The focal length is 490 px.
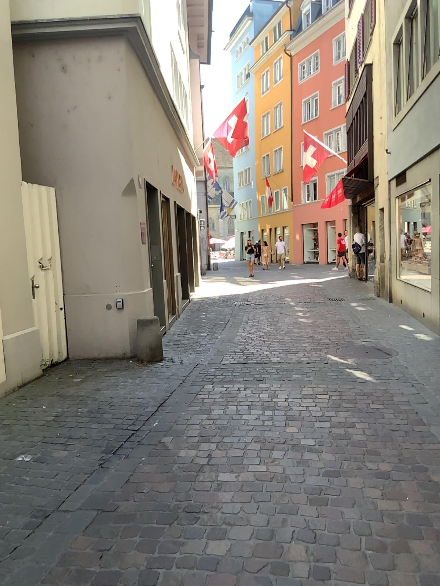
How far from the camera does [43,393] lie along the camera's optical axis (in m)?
4.70

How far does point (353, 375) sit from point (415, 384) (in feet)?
1.96

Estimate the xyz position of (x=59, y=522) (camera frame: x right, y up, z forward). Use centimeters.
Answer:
(-83, -119, 253)

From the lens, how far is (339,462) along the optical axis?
3053 mm

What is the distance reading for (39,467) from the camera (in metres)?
3.16

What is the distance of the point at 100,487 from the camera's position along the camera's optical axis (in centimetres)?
287

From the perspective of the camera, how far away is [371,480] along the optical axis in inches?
110

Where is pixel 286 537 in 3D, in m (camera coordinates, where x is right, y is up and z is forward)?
(0.30, -1.15, 2.27)

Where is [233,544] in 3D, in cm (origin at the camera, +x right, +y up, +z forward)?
(6, -116, 223)

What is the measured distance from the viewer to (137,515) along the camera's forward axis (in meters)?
2.55

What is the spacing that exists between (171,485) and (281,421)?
122 cm

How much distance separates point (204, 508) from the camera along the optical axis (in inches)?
101

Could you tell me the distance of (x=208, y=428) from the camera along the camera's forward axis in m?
3.71

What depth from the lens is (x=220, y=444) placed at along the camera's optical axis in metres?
3.39

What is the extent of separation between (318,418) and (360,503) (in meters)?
1.26
